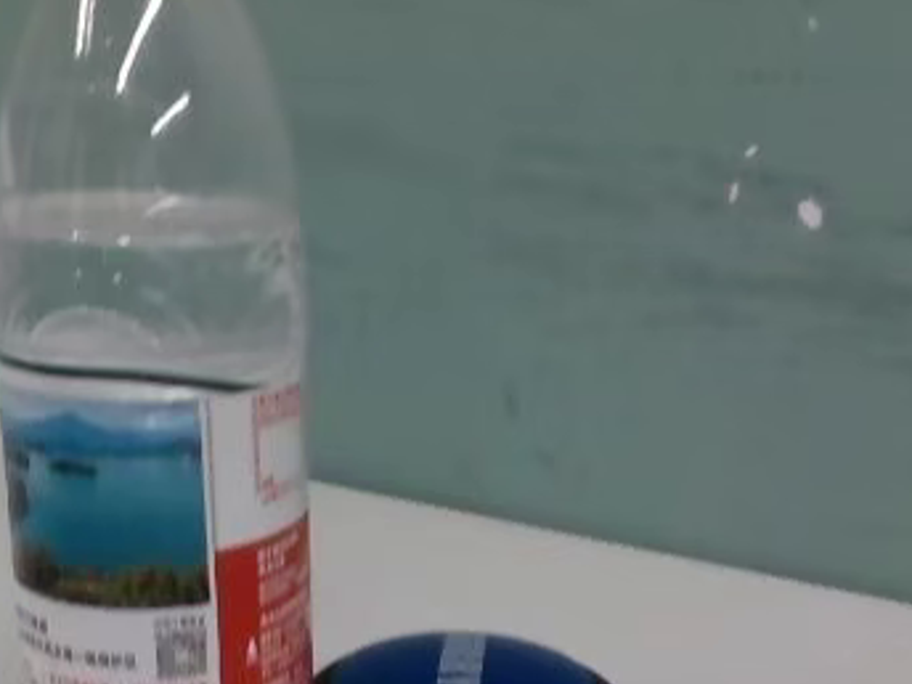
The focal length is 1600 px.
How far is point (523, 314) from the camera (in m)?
0.595
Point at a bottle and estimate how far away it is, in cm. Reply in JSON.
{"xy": [144, 229], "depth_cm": 29.2}
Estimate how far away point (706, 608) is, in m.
0.533
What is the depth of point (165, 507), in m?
0.303
